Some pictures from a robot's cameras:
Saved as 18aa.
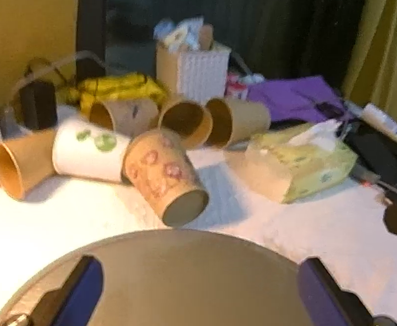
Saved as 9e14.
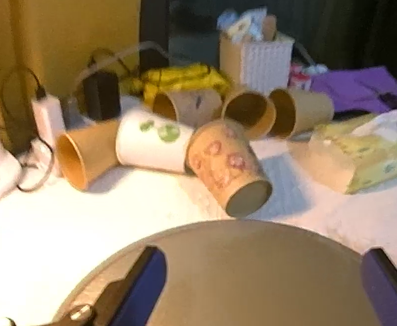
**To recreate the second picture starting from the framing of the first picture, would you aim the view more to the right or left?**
Left

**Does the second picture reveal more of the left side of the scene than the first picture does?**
Yes

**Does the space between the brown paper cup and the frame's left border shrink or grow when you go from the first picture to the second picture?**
Grow

